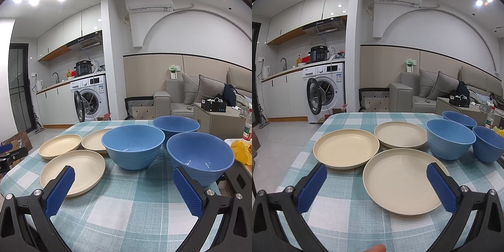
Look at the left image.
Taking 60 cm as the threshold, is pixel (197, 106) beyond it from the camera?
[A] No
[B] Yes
B
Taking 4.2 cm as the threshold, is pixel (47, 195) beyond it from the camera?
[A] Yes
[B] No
A
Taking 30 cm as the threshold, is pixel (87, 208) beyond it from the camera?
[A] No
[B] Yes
A
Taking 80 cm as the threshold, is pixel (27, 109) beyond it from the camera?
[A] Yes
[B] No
A
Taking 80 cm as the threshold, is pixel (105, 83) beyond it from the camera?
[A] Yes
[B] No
A
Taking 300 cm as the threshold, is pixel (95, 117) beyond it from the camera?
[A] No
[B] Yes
A
